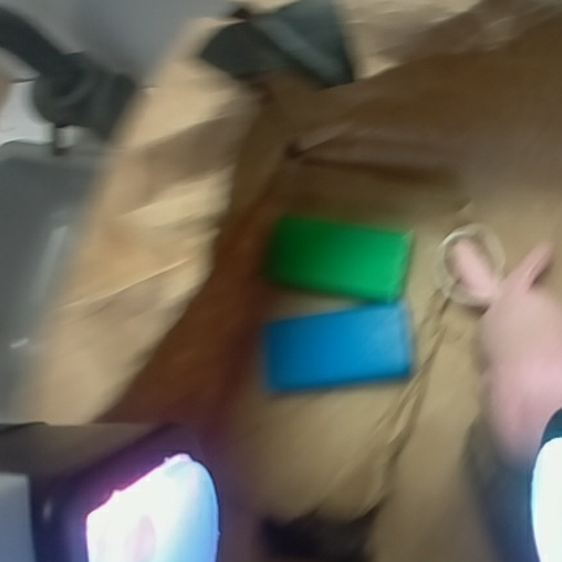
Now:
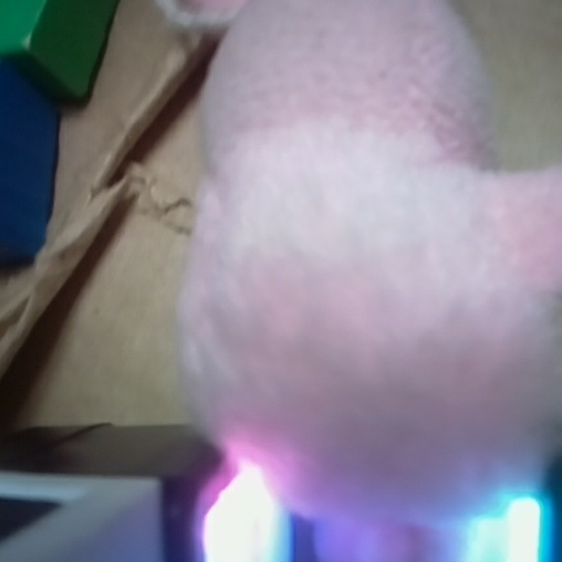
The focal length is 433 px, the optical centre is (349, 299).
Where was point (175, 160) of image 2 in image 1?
[455, 316]
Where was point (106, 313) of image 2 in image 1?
[439, 379]
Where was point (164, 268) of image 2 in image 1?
[459, 360]
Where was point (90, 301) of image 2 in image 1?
[432, 375]
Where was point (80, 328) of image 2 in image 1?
[429, 386]
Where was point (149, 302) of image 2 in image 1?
[455, 374]
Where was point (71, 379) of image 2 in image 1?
[429, 405]
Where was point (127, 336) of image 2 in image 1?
[449, 387]
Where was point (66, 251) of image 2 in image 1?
[426, 359]
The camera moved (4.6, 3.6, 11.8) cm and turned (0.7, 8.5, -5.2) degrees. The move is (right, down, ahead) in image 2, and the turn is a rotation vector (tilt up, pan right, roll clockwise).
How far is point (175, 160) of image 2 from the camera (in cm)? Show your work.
Same point in image 1: (455, 316)
Lens distortion: small
Corrected for the turn = (455, 316) rotated by (-0.7, -8.5, 5.2) degrees = (387, 327)
Parallax in x = 387 - 175 = 212 px
Pixels from centre = 387 - 349 = 38 px
Depth = (focal length · move right - pixels from centre · move ahead) / parallax = (433 · 4.6 - 38 · 11.8) / 212 = (1991.8 - 448.4) / 212 = 1543.4 / 212 = 7.3 cm
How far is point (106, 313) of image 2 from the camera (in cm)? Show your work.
Same point in image 1: (439, 379)
Lens distortion: too large to triangulate
Depth by eye ≈ 6.7 cm
